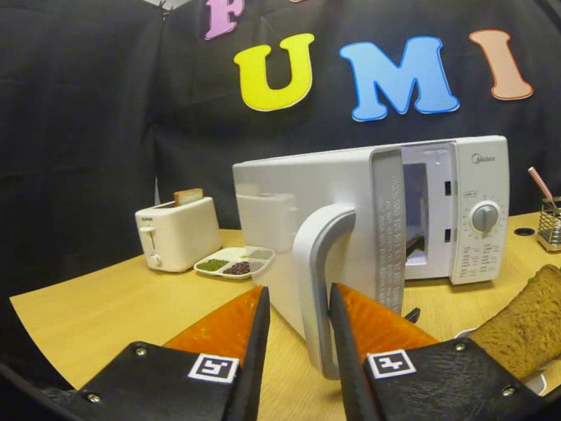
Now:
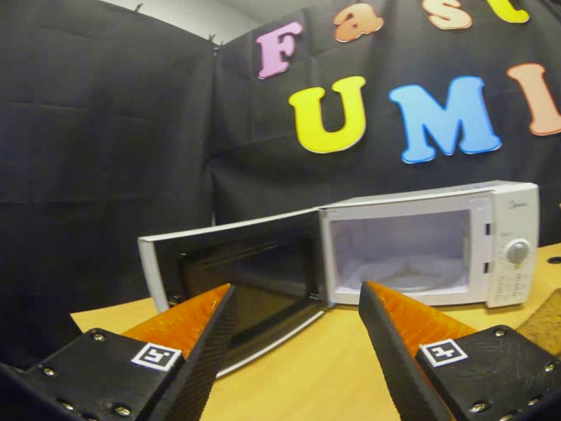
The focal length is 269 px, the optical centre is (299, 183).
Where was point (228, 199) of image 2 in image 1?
[170, 165]
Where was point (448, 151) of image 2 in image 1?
[401, 110]
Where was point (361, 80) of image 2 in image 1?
[310, 37]
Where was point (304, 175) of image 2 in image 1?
[248, 135]
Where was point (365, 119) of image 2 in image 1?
[312, 75]
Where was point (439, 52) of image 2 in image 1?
[396, 13]
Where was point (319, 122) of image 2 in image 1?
[264, 79]
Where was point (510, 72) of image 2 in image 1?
[472, 37]
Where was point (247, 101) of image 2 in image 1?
[191, 62]
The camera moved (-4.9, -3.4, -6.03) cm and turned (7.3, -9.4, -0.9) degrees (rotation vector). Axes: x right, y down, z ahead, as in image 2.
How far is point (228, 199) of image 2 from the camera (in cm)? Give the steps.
Same point in image 1: (170, 165)
Lens distortion: too large to triangulate
Depth ≈ 120.2 cm
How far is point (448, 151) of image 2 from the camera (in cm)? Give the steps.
Same point in image 1: (401, 110)
Lens distortion: too large to triangulate
Depth ≈ 77.5 cm
